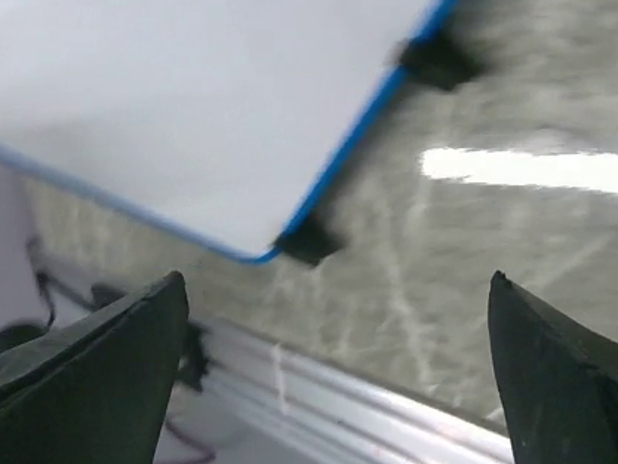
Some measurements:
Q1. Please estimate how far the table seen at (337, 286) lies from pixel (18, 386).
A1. 299 mm.

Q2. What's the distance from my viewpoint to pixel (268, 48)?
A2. 264 mm.

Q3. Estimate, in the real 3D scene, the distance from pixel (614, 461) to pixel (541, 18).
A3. 200 mm.

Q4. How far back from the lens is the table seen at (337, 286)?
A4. 376 mm.

